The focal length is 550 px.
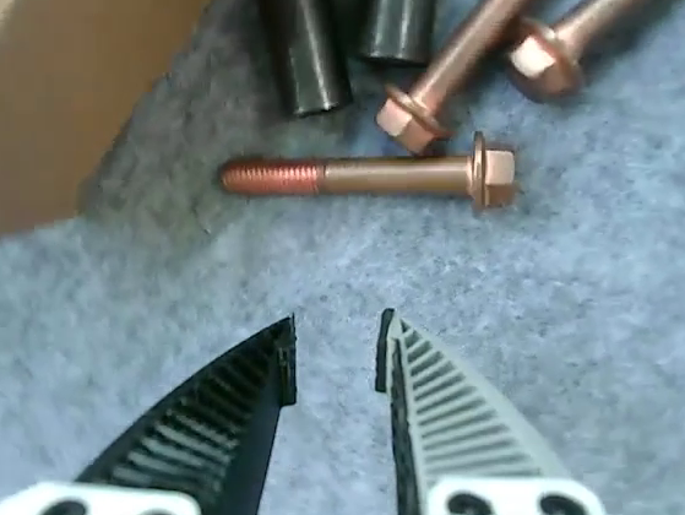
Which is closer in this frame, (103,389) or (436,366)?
(436,366)

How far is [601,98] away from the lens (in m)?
0.14

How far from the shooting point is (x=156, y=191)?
173 mm

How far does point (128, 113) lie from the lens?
0.532ft

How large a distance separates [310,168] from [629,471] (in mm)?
125

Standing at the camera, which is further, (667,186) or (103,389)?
(103,389)

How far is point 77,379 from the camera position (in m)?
0.20

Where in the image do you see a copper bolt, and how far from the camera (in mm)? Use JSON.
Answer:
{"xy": [359, 174], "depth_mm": 148}

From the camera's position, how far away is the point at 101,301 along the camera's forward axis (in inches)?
7.40

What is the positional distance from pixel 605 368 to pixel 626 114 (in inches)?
2.70

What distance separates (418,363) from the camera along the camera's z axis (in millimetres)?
113

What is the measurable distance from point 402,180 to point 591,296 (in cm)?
6.0

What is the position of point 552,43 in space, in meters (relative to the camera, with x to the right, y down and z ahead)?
(0.048, -0.049, 0.127)

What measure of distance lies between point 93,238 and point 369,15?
0.12m

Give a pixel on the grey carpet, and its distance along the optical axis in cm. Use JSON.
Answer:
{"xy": [598, 321], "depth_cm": 15.3}

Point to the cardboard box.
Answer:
[47, 102]

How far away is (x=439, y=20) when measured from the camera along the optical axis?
143 mm

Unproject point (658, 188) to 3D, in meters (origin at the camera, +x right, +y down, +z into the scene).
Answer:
(0.079, -0.017, 0.141)

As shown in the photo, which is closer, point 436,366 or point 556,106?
point 436,366

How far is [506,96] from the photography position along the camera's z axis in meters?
0.14
